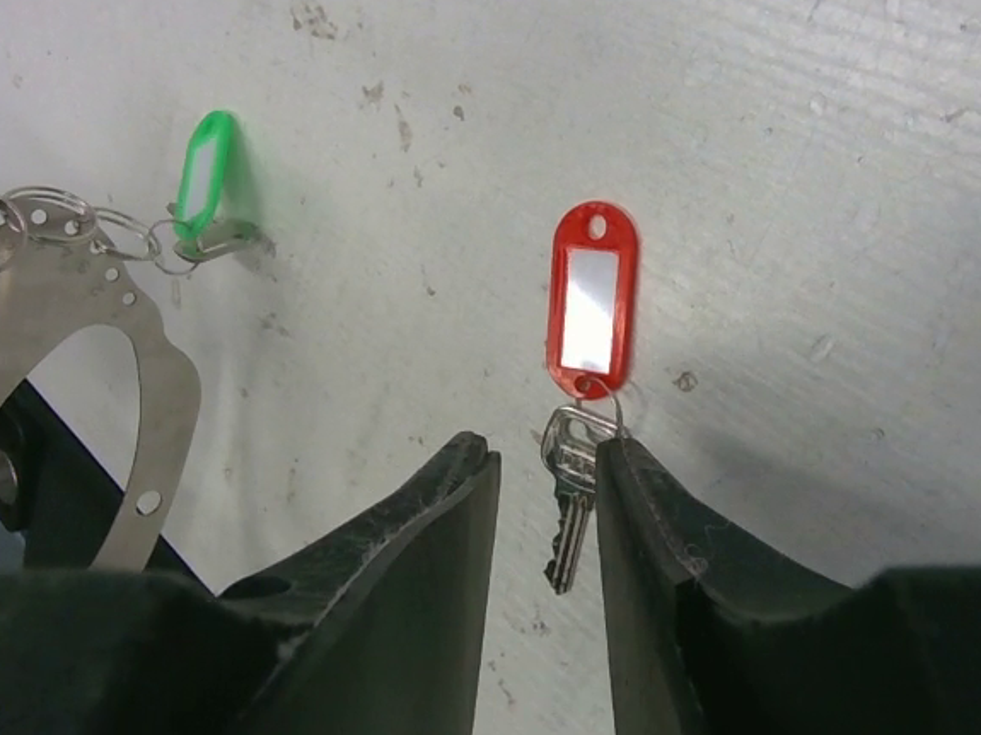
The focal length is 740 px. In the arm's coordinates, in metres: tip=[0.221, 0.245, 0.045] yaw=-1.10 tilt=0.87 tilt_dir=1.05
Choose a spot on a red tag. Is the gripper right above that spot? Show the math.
Red tag: at (597, 244)
Where the gripper would land: (638, 404)
Gap right in the picture ~ -0.012 m
Gap up in the picture ~ 0.039 m
Picture right, in the arm's axes = (cos(yaw), sin(yaw)) = (cos(-1.10), sin(-1.10)) = (0.454, -0.891)
Picture up, in the arm's axes = (-sin(yaw), cos(yaw)) = (0.891, 0.454)
Move = gap right * picture right + gap up * picture up = -0.012 * (0.454, -0.891) + 0.039 * (0.891, 0.454) = (0.029, 0.028) m
Goal = tip + move = (0.221, 0.245) + (0.029, 0.028) = (0.250, 0.273) m
Distance to move = sqrt(0.029**2 + 0.028**2) = 0.040 m
Lined up (within 0.02 m)? 0.040 >= 0.02, so no
